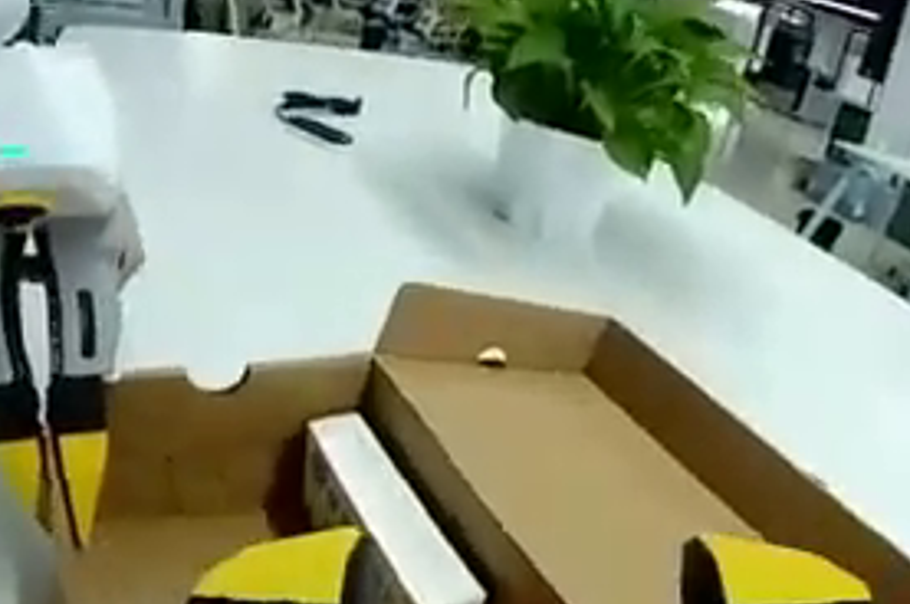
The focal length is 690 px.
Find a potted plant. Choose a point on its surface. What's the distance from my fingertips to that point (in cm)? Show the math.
Where the fingertips would meet: at (565, 512), depth ≈ 12.8 cm
Potted plant: at (615, 70), depth ≈ 70.1 cm
Ahead = object depth − fingertip depth = 70.1 − 12.8 = 57.3 cm
Right of the fingertips ≈ 10.1 cm
Down from the fingertips ≈ -22.2 cm
Straight-line distance = √(ahead² + right² + down²) = √(57.3² + 10.1² + (-22.2)²) = 62.3 cm
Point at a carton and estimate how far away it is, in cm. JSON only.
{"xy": [569, 428], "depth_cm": 33.3}
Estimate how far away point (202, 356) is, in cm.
42.1
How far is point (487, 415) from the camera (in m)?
0.311
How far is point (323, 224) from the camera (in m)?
0.672
